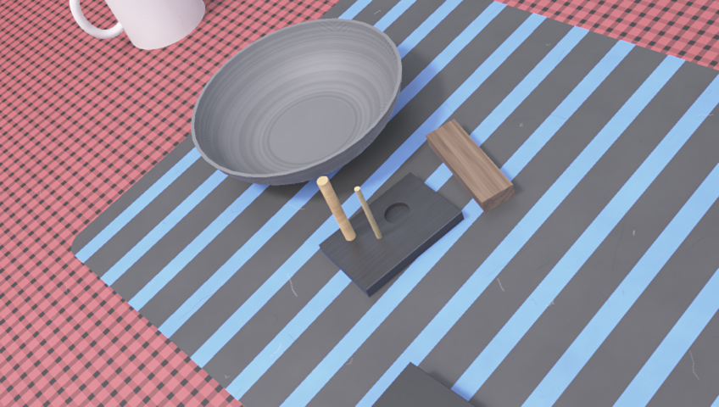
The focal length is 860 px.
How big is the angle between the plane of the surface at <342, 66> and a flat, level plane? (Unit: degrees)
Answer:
About 38 deg.
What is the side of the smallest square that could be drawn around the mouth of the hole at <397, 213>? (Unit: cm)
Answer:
About 2.0 cm.
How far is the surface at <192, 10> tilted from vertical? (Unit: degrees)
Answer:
About 0 deg.
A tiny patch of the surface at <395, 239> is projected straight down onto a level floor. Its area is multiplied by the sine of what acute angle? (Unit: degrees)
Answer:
About 90 deg.
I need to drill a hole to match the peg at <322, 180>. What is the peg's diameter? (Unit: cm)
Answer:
About 0.8 cm.
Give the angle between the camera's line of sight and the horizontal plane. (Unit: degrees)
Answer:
About 46 deg.
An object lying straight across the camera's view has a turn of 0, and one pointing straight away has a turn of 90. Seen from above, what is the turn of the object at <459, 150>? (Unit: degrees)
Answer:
About 65 deg.
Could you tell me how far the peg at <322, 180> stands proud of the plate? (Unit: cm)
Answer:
About 6.5 cm.
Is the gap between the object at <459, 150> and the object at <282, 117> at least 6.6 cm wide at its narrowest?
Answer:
No.
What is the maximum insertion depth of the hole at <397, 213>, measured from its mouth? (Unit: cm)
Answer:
About 0.4 cm.
